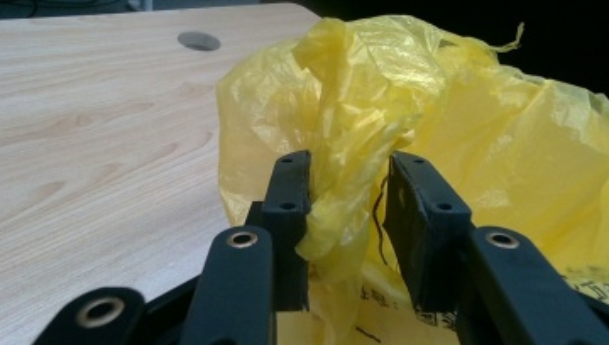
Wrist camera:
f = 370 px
Of the pair pixel (301, 281) and pixel (239, 200), the one farther out is pixel (239, 200).
In terms of distance to the camera, between the bag at (344, 188) and pixel (16, 120) the larger belongs to pixel (16, 120).
The distance from the camera to pixel (43, 93) is 30.2 cm.
The z-distance from the camera to pixel (195, 12) is 49.4 cm.
Pixel (93, 212) sits 23.7 cm from the camera.
From where the picture was taken, pixel (98, 229) is about 23.0 cm away.
